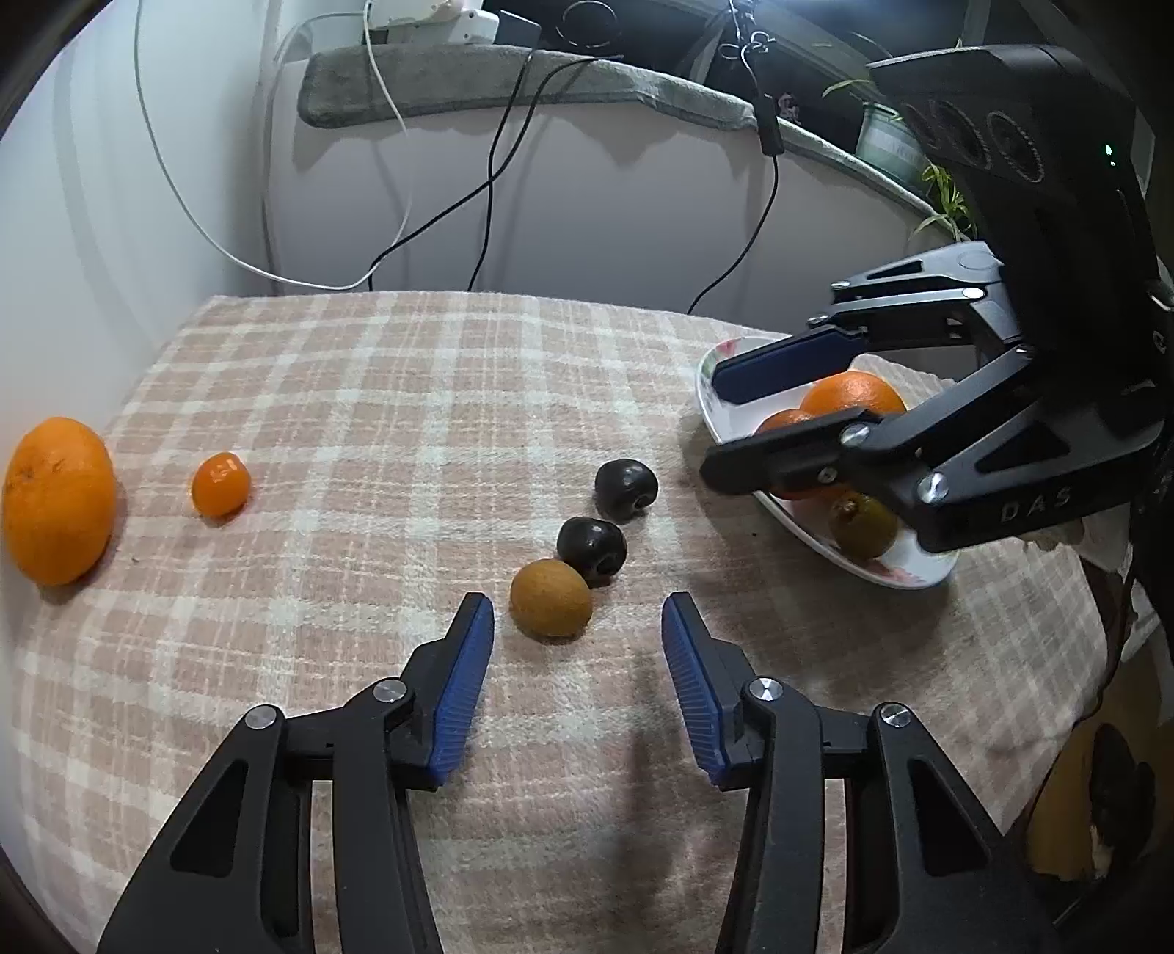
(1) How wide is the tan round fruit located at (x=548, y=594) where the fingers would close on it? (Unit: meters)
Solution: Around 0.026 m, I'd say.
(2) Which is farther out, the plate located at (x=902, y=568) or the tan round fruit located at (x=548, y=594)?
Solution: The plate is further away.
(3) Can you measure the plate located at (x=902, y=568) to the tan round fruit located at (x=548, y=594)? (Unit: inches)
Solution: My estimate is 6.4 in.
